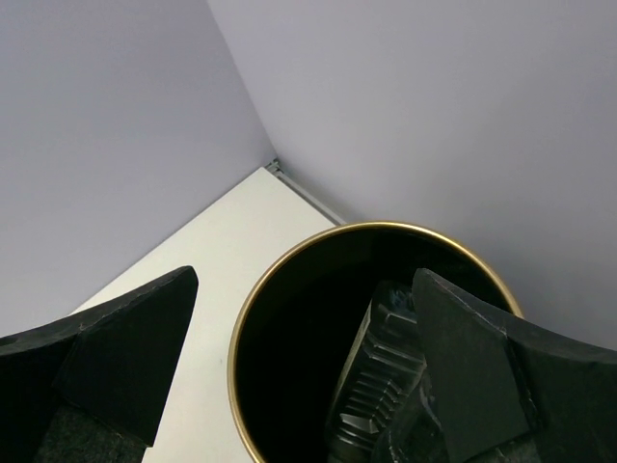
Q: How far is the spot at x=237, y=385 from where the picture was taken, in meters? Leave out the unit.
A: 0.279
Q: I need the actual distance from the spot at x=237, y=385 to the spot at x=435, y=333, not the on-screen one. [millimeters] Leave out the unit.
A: 203
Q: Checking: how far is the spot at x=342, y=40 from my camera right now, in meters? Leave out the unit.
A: 0.384
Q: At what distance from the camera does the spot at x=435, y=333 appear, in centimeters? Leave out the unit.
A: 12.1
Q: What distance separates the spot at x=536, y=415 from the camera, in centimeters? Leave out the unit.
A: 6.5
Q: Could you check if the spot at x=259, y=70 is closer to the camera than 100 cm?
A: yes
